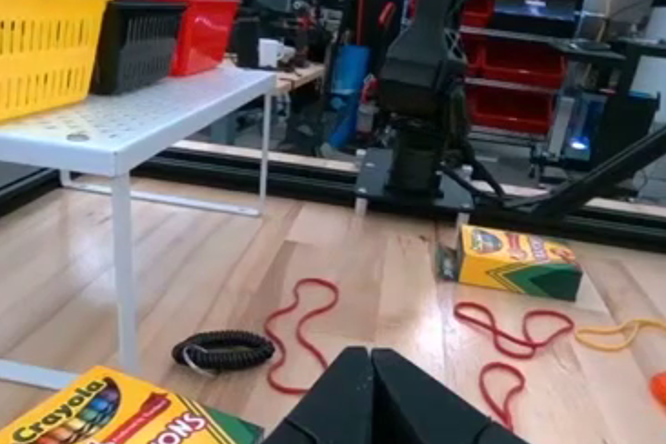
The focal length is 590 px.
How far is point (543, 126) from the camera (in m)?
3.726
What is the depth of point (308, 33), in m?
2.291
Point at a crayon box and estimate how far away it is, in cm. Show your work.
Location: (102, 433)
Opposite edges: (2, 427), (259, 427)
Size in the image = 259 - 2 = 257 px
Real size ≈ 10.9 cm
Distance from the camera = focal length · real size / size in the image = 590 · 10.9 / 257 = 25.0 cm
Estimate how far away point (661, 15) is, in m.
3.369
